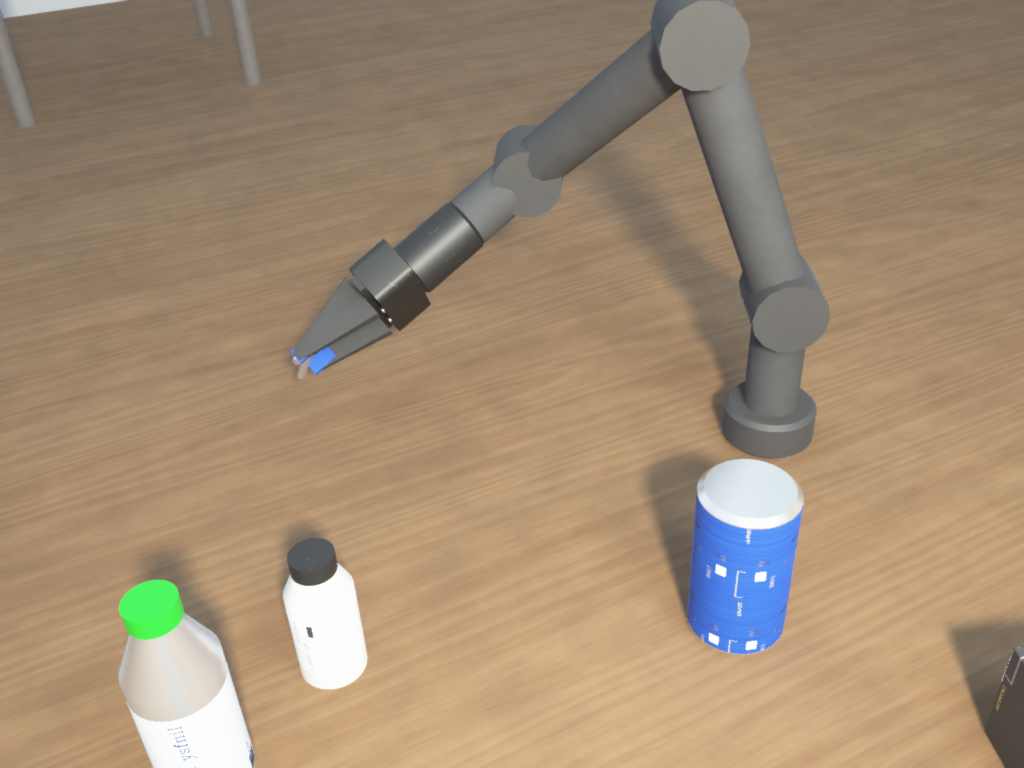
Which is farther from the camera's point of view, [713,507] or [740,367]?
[740,367]

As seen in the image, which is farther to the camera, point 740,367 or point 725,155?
point 740,367

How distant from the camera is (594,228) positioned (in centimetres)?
122.6

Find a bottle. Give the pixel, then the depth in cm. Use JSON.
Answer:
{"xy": [323, 616], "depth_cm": 62.7}

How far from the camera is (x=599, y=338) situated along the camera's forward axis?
3.328 ft

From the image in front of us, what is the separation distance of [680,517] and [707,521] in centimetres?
16.7

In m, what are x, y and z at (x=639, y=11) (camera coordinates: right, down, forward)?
(0.264, -0.772, 2.065)

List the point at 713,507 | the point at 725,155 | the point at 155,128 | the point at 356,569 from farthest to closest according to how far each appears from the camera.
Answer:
1. the point at 155,128
2. the point at 356,569
3. the point at 725,155
4. the point at 713,507

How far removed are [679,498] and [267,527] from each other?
0.333 metres

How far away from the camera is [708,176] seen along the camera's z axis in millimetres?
1343

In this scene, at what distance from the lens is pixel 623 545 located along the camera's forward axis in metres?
0.765

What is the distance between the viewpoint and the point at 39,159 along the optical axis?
4.945 ft

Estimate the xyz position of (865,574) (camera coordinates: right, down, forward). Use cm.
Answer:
(25.8, 13.9, 72.9)

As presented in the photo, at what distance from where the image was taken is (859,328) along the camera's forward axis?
1.008 m

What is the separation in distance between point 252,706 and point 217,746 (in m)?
0.095

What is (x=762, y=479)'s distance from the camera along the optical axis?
24.99 inches

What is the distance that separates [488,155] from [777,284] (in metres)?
0.761

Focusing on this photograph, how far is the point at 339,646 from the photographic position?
646 mm
